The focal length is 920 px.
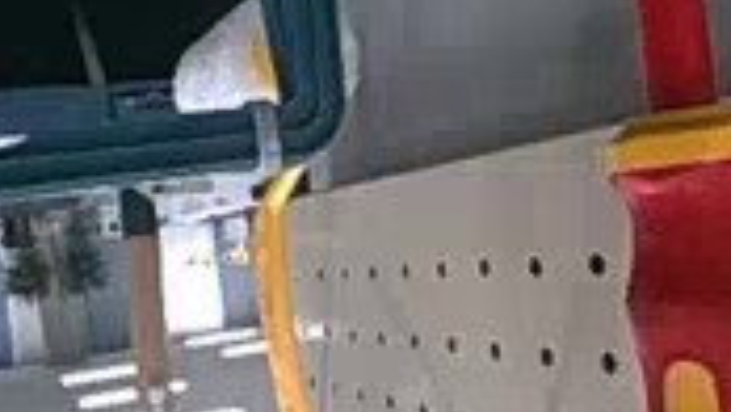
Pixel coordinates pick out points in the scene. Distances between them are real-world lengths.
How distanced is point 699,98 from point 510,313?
0.18 metres

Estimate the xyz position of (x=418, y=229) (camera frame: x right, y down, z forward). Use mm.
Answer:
(20, 9, 365)

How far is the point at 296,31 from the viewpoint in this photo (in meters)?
0.19

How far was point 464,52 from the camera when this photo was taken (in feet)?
1.26

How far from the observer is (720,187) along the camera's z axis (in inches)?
5.22

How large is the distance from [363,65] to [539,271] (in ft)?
0.67

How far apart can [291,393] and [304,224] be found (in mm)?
187

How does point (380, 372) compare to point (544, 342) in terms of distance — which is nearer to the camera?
point (544, 342)

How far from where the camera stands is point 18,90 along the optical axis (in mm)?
1497

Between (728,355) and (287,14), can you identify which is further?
(287,14)

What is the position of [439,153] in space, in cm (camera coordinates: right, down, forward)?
(3.1, -2.3, 41.1)

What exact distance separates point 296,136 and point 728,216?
3.39 inches

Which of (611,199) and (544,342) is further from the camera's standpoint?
(544,342)

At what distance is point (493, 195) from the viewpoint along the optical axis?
0.32m

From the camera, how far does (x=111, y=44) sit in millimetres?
1581

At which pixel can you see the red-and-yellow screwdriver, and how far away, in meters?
[728, 342], 0.130 meters

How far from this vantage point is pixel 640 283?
14.0cm

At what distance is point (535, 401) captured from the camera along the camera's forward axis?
1.005 ft
